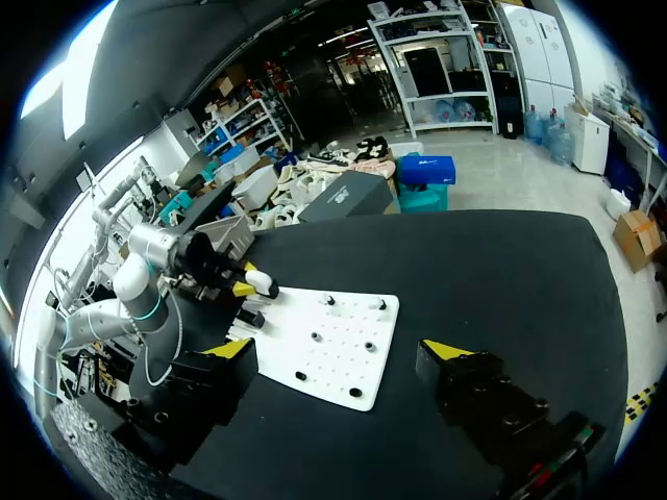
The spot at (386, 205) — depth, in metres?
0.846 m, roughly.
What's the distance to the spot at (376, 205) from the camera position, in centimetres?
Approximately 80.8 cm.
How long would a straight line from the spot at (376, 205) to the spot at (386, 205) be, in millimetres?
Roughly 60 mm.
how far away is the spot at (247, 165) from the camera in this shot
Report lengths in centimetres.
242.2 cm, roughly.
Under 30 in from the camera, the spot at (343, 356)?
Yep.
